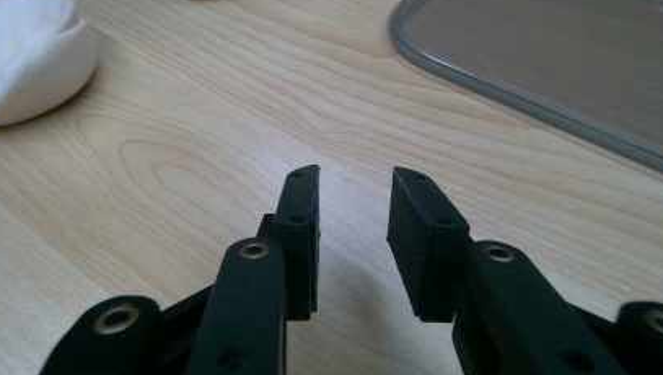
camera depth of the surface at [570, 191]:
14.6 cm.
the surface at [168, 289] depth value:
12.0 cm.
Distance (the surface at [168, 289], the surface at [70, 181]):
6.7 cm.
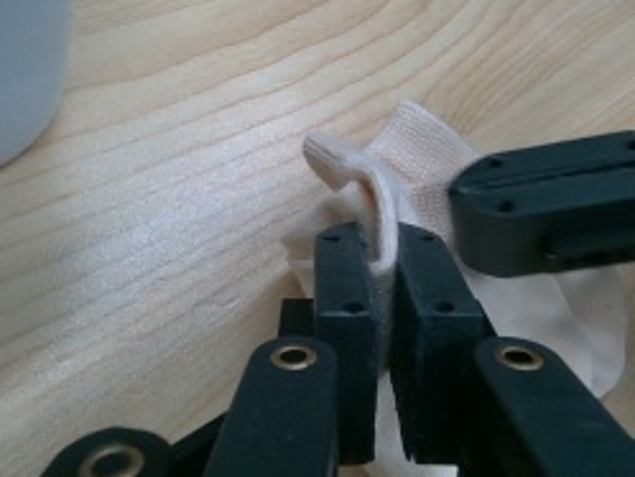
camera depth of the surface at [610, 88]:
25.8 cm.
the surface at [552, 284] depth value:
16.4 cm.
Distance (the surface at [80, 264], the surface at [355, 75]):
11.4 cm.
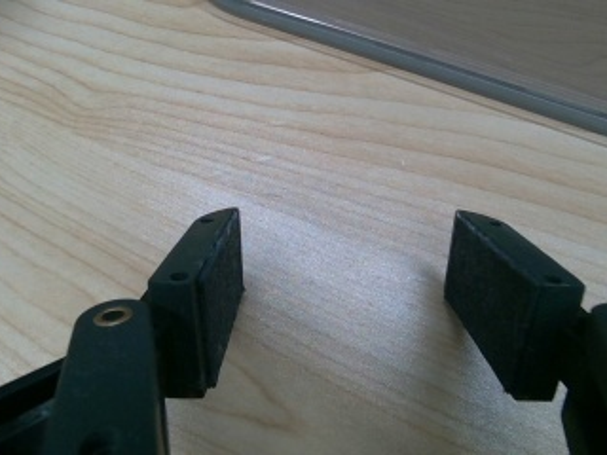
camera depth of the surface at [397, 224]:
11.6 cm.
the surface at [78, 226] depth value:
11.8 cm.
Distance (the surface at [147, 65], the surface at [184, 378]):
12.3 cm.
